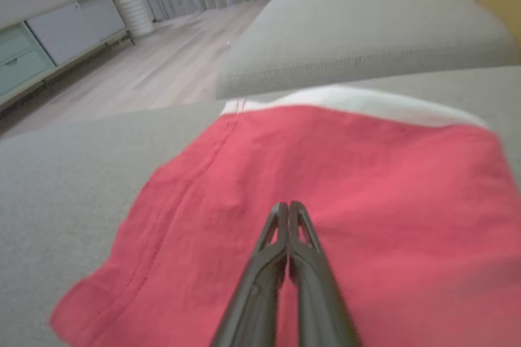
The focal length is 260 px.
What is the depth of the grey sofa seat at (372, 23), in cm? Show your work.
Actual size: about 49.2 cm
Edges: (238, 39), (486, 11)
Size in pixels = sqrt((486 - 238)^2 + (39 - 11)^2) = 250 px
Depth = focal length * actual size / size in pixels = 260 * 49.2 / 250 = 51.2 cm
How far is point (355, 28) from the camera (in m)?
0.470
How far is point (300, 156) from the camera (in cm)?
12.8
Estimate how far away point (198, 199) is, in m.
0.119
